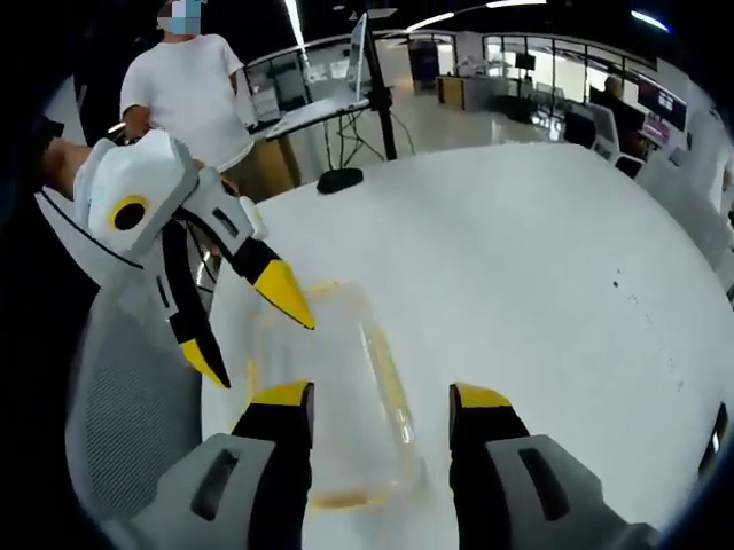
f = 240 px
Report the depth value at point [462, 111].
[1] 90.7 cm
[2] 358.8 cm
[3] 45.6 cm
[4] 180.4 cm
[2]
Report the depth value at point [342, 290].
[1] 99.1 cm
[2] 179.5 cm
[3] 30.2 cm
[4] 54.7 cm
[3]
Report the depth value at point [532, 127].
[1] 173.9 cm
[2] 288.8 cm
[2]
Report the depth value at point [449, 272].
[1] 14.1 cm
[2] 29.4 cm
[3] 61.2 cm
[2]
Report the depth value at the container at pixel [327, 395].
[1] 21.8 cm
[2] 86.8 cm
[3] 43.5 cm
[1]
